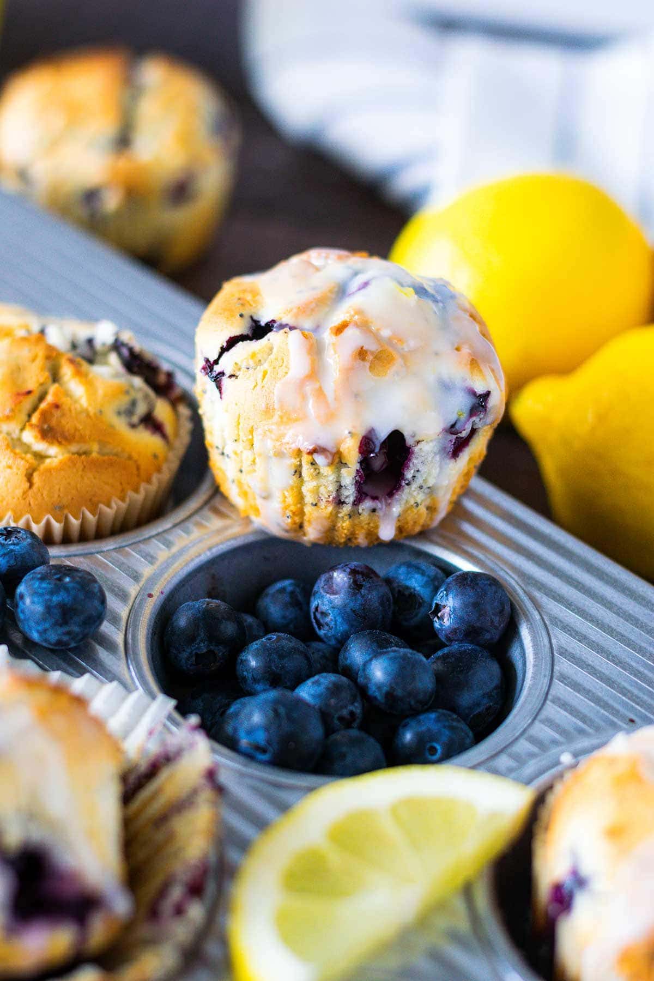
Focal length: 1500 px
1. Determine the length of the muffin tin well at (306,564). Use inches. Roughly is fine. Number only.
3
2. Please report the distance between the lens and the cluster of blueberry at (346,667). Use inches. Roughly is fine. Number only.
10
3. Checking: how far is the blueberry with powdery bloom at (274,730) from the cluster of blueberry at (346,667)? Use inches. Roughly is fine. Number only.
1
